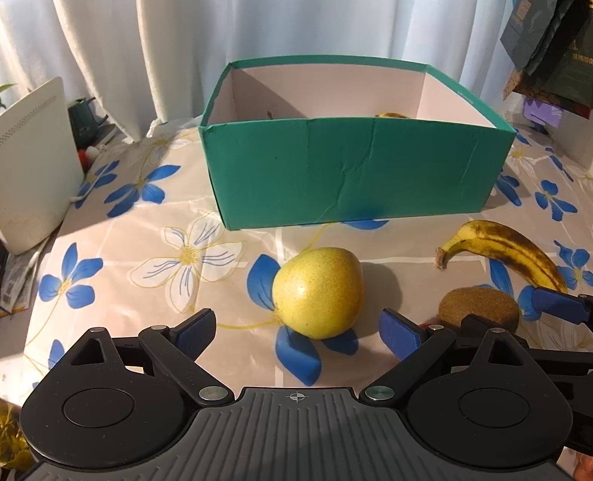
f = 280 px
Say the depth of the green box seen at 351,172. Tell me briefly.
Measured from the camera, the green box seen at 351,172 is 22.1 cm away.
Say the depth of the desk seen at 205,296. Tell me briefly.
Measured from the camera, the desk seen at 205,296 is 21.9 cm away.
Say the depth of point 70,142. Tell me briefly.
Measured from the camera, point 70,142 is 30.8 cm away.
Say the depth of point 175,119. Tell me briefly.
Measured from the camera, point 175,119 is 42.0 cm away.
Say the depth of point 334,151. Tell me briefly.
Measured from the camera, point 334,151 is 20.3 cm away.
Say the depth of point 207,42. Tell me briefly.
Measured from the camera, point 207,42 is 37.9 cm away.
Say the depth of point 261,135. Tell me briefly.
Point 261,135 has a depth from the camera of 18.9 cm.
